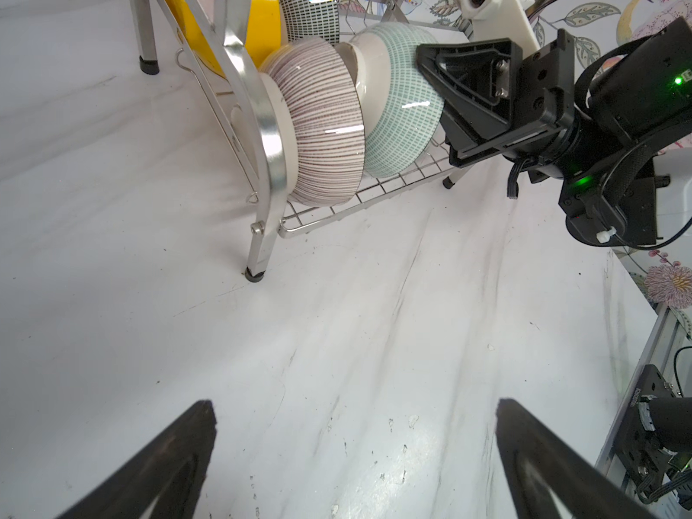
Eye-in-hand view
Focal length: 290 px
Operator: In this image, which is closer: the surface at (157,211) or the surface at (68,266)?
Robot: The surface at (68,266)
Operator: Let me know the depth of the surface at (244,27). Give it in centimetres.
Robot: 14.0 cm
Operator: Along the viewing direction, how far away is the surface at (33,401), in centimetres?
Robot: 18.7 cm
